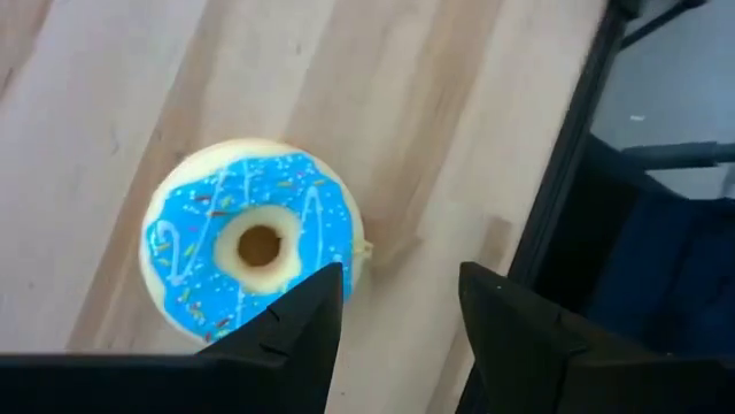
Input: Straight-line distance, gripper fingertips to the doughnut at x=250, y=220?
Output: Roughly 58 mm
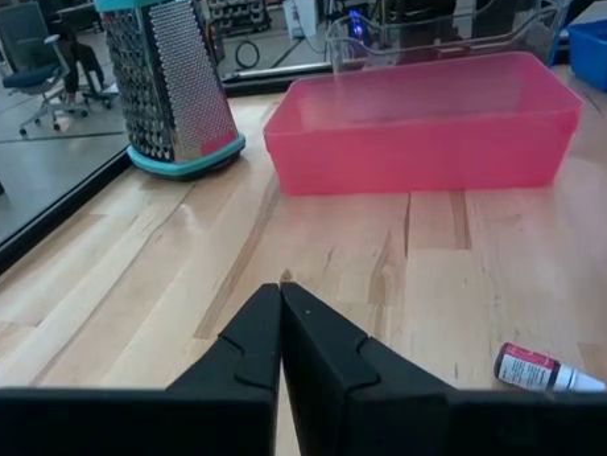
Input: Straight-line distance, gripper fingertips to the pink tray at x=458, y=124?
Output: Roughly 291 mm
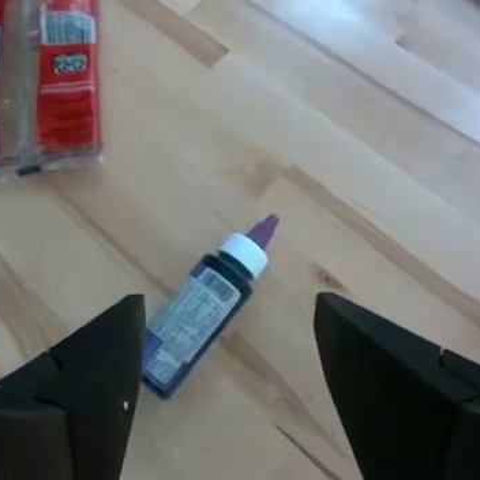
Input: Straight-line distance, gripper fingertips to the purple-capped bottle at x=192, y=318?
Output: Roughly 123 mm
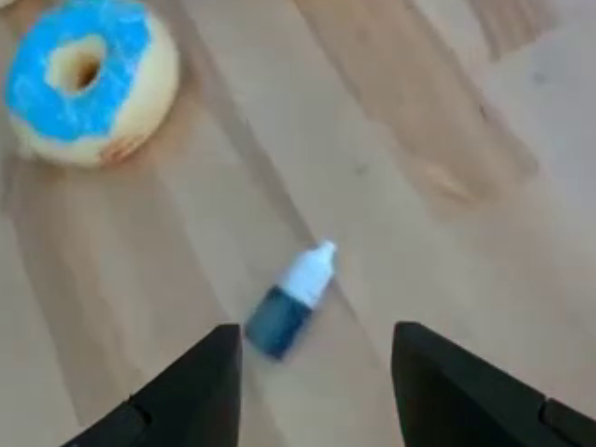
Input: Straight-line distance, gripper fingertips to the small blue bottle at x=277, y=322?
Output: Roughly 111 mm
